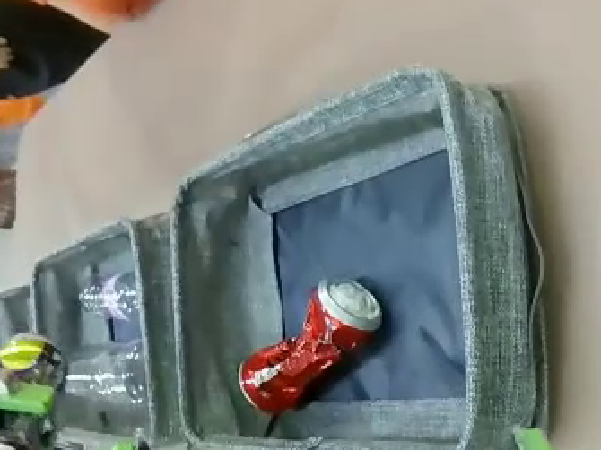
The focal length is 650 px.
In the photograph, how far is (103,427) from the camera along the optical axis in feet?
2.443

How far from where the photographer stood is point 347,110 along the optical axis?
1.324 feet

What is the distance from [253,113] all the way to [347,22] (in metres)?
0.137

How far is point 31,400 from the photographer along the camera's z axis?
37.4 cm

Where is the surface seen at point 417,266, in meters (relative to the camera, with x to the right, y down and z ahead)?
(0.079, 0.027, 0.435)

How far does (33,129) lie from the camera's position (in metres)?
1.175

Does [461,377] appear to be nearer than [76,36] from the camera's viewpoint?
Yes

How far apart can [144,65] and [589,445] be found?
0.685 metres

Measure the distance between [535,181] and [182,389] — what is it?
31.5cm

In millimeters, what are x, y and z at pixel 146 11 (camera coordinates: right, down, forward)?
(-205, -286, 824)

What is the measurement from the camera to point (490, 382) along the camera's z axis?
31.6cm

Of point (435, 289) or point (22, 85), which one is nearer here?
point (435, 289)

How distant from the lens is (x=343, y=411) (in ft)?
1.561

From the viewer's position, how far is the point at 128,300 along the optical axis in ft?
2.439

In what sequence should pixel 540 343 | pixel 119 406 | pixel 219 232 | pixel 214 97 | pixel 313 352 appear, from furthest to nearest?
pixel 119 406 → pixel 214 97 → pixel 219 232 → pixel 313 352 → pixel 540 343

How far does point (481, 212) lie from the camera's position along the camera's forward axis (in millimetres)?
329

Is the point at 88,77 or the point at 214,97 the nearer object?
the point at 214,97

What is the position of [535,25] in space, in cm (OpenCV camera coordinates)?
(14.8, -12.9, 38.6)

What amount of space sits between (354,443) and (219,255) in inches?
8.66

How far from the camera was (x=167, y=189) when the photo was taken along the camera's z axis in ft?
2.395

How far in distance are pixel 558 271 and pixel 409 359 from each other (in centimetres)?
12.3

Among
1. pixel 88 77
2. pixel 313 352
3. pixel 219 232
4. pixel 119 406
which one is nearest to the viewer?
pixel 313 352

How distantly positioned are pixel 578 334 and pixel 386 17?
0.280m
